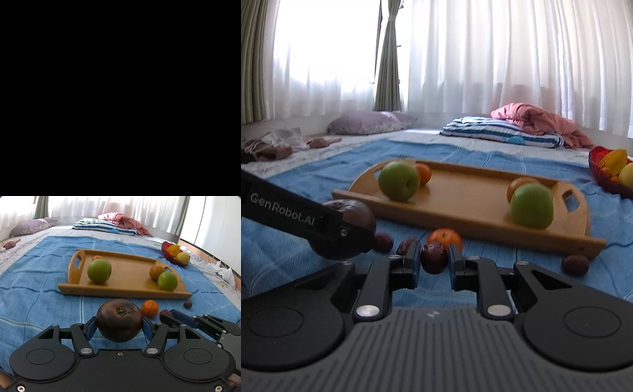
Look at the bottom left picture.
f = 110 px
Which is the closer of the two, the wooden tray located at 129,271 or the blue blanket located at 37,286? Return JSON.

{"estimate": "blue blanket"}

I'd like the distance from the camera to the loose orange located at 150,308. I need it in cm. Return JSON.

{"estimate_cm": 21.9}

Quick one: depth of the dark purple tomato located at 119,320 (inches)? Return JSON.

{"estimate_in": 4.8}

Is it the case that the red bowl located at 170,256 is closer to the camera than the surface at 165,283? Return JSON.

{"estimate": false}

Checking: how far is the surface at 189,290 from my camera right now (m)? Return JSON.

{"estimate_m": 0.355}

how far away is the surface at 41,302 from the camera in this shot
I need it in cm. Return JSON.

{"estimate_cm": 19.2}

